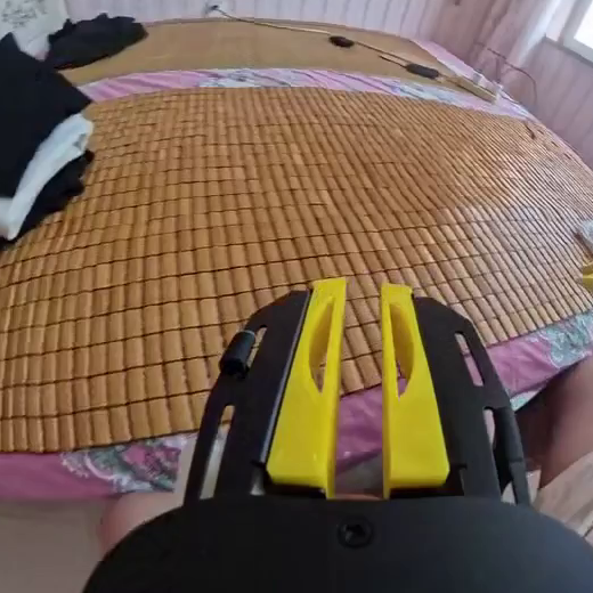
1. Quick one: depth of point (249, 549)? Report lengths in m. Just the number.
0.048
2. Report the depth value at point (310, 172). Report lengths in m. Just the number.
0.691
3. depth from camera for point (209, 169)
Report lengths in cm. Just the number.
67.0
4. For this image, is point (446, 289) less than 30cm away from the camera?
No
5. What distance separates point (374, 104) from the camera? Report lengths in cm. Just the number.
98.0
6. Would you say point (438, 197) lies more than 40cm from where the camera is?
Yes
